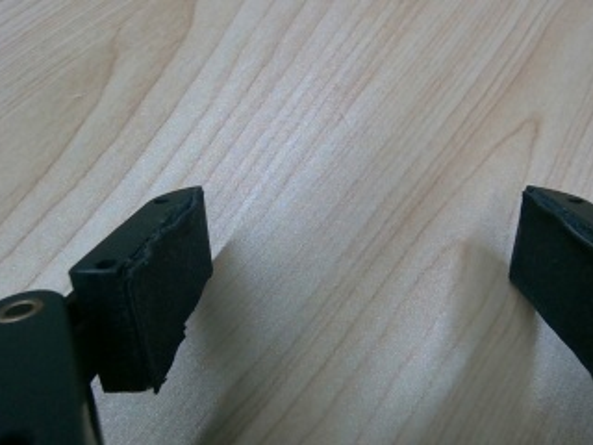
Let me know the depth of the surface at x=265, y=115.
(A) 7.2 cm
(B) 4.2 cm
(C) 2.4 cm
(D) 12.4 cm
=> (D)
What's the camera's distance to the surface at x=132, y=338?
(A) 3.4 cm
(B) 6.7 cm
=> (B)
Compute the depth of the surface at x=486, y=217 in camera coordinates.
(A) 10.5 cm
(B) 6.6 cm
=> (A)
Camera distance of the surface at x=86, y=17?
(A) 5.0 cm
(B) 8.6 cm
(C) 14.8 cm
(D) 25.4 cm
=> (C)
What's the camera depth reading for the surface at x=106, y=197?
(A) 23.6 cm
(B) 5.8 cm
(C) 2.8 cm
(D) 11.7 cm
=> (D)
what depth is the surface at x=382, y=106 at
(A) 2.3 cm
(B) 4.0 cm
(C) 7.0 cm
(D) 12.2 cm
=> (D)
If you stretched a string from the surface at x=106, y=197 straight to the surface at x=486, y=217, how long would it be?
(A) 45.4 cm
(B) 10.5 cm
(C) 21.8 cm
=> (B)
